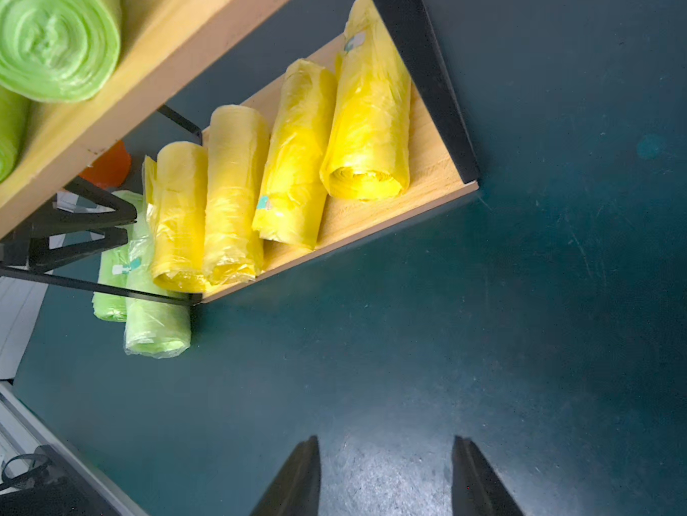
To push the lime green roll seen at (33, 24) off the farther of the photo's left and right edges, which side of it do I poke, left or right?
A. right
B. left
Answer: B. left
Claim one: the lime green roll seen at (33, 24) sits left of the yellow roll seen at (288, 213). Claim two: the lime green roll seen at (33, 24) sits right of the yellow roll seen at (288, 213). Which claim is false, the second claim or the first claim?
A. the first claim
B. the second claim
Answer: B. the second claim
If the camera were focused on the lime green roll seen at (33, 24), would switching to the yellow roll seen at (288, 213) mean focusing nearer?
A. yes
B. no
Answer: B. no
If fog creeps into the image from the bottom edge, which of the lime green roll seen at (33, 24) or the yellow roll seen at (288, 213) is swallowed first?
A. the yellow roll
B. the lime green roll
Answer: A. the yellow roll
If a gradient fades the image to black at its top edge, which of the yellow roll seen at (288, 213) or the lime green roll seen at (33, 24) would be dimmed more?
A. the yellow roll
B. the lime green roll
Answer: B. the lime green roll
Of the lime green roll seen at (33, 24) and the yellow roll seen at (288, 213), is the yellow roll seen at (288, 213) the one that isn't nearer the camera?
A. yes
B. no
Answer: A. yes
